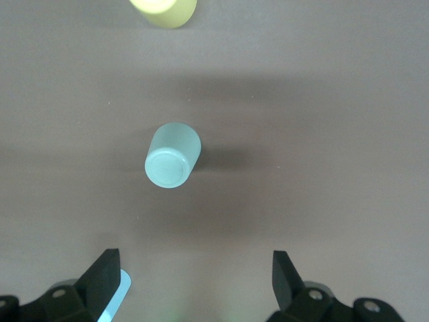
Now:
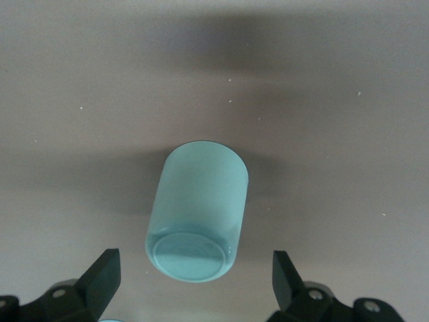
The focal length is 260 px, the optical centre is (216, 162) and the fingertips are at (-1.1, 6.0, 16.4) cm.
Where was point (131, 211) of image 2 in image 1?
[131, 169]
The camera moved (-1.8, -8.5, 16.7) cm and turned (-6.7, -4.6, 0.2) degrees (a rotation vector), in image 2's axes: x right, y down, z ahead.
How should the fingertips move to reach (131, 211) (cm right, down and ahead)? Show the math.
Match in image 1: (131, 169)
Lens distortion: small
With the camera's turn undone = (131, 169) rotated by (6.7, 4.6, -0.2) degrees = (153, 139)
Shift in y = 139 - 211 = -72 px
Pixels from centre = 139 - 162 = -23 px
Depth = (focal length · move down - pixels from centre · move ahead) / shift = (260 · (-8.5) - (-23) · 16.7) / (-72) = (-2210 - (-384.1)) / (-72) = -1825.9 / (-72) = 25.4 cm
Right of the camera = (x - centre x) · depth / focal length = (131 - 216) · 25.4 / 260 = -8.3 cm
Down from the camera = (y - centre y) · depth / focal length = (211 - 162) · 25.4 / 260 = 4.8 cm
From the fingertips = (right, down, depth) - fingertips = (-8.3, 4.8, 25.4) - (-1.1, 6.0, 16.4) = (-7.2, -1.2, 9.0) cm
Would the fingertips close on that exact spot? no
